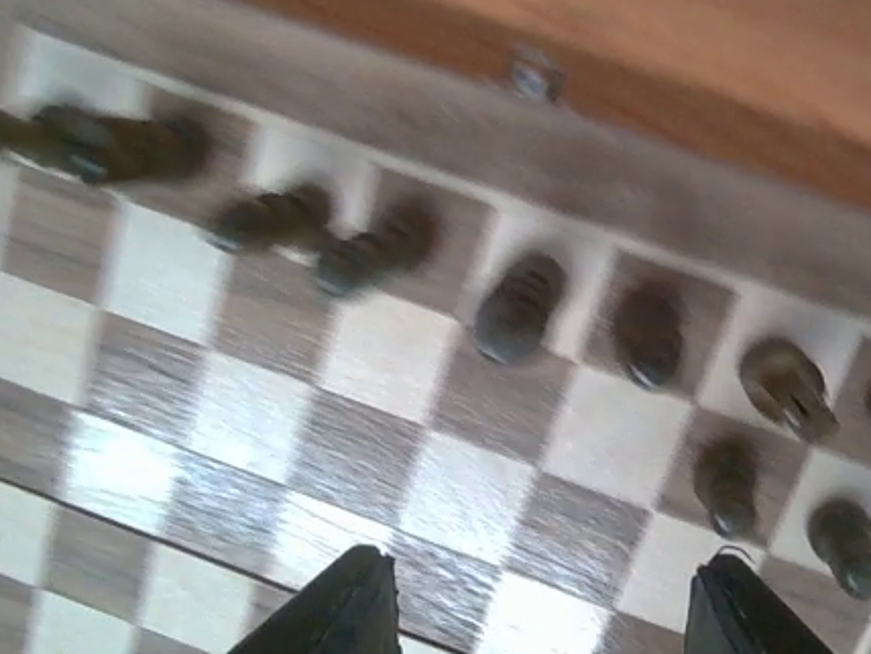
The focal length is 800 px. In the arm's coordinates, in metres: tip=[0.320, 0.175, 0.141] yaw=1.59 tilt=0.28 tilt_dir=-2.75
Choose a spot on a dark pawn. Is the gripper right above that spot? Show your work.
Dark pawn: pixel (513, 314)
Spot straight below the gripper: (596, 373)
Error right in the image ≈ -0.013 m
Error up in the image ≈ 0.024 m
Image right, in the arm's axes = (cos(yaw), sin(yaw)) = (cos(1.59), sin(1.59)) = (-0.019, 1.000)
Image up, in the arm's axes = (-sin(yaw), cos(yaw)) = (-1.000, -0.019)
Move = error right * image right + error up * image up = -0.013 * (-0.019, 1.000) + 0.024 * (-1.000, -0.019) = (-0.024, -0.013) m
New position = tip + move = (0.320, 0.175) + (-0.024, -0.013) = (0.296, 0.162) m
Distance to move = sqrt((-0.024)^2 + (-0.013)^2) = 0.027 m
Lined up (within 0.02 m)? 0.027 >= 0.02, so no
